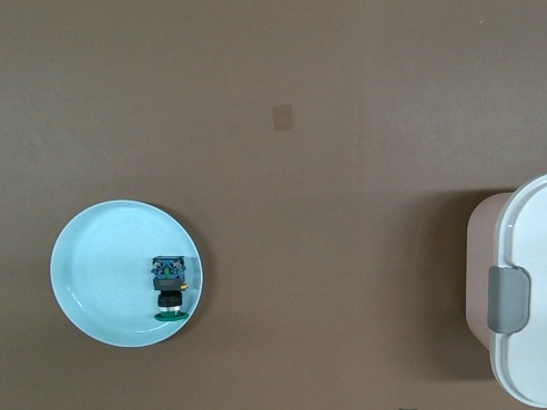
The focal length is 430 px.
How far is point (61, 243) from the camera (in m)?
0.520
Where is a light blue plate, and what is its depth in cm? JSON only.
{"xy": [104, 250], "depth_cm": 53.3}
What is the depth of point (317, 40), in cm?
50.7
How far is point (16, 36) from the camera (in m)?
0.493
